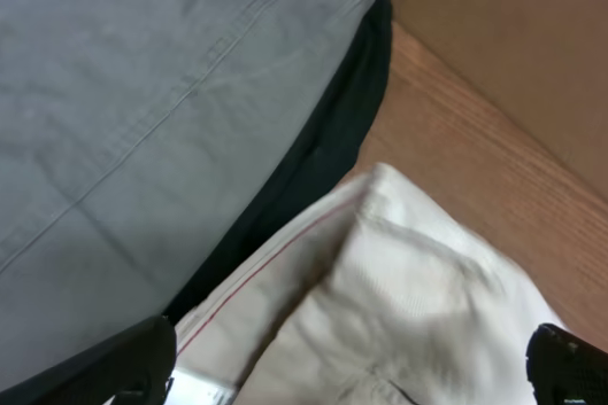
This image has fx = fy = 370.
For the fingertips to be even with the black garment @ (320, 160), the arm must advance 16 centimeters.
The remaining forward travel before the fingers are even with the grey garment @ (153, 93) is 15 centimeters.
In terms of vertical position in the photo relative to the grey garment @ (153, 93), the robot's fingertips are further down.
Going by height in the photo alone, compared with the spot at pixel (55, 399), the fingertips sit higher.
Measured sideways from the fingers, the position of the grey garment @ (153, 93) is 12 centimeters to the left.
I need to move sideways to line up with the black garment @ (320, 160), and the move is 2 centimeters to the left.
